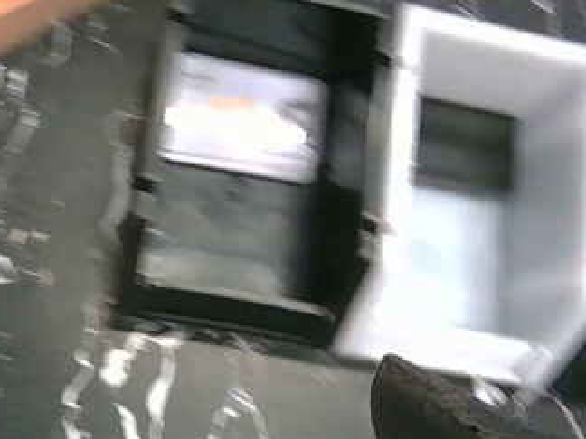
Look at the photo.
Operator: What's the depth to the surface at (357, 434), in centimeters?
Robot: Approx. 40.8 cm
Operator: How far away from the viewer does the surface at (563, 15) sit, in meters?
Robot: Approx. 0.522 m
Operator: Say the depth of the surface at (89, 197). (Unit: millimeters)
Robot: Approx. 397 mm
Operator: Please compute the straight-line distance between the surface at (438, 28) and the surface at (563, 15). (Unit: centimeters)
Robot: Approx. 16.9 cm
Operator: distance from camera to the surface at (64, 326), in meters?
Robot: Approx. 0.375 m
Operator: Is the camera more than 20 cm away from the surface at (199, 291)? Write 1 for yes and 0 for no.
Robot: 1
